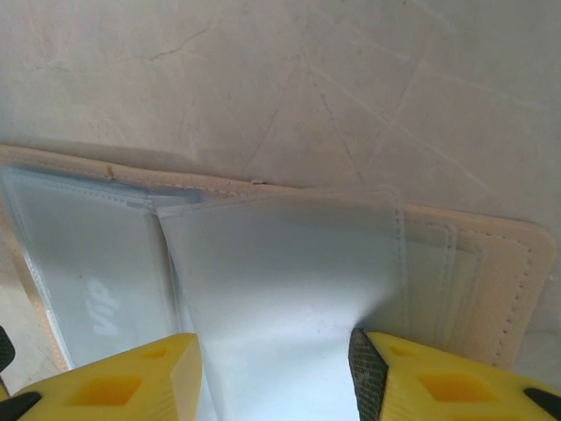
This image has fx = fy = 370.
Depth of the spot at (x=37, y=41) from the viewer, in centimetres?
9 centimetres.
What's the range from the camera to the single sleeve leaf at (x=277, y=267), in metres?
0.09 metres.
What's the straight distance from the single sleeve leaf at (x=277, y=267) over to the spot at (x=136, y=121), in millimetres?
51 millimetres.
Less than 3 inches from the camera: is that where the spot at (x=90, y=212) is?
No.
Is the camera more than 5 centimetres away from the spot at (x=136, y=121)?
Yes.
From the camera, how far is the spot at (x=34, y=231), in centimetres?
12 centimetres.
